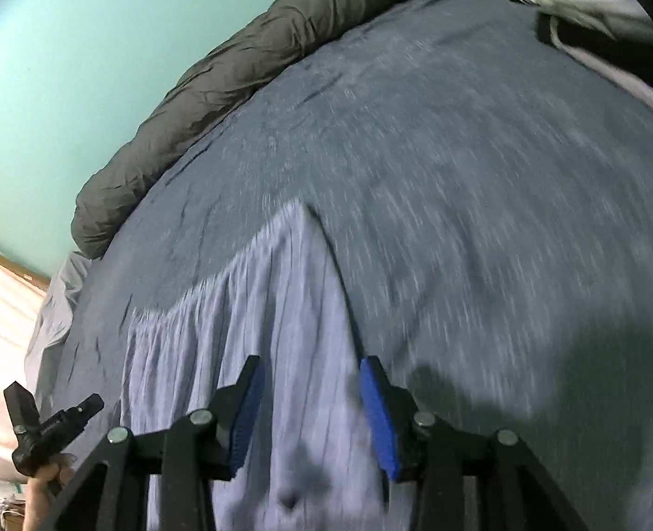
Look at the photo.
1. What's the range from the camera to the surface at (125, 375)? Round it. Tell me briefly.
Around 0.32 m.
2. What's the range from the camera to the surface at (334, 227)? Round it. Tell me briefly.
Around 0.23 m.
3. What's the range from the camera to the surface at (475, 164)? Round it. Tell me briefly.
Around 0.18 m.
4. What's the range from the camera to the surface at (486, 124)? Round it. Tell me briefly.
Around 0.19 m.
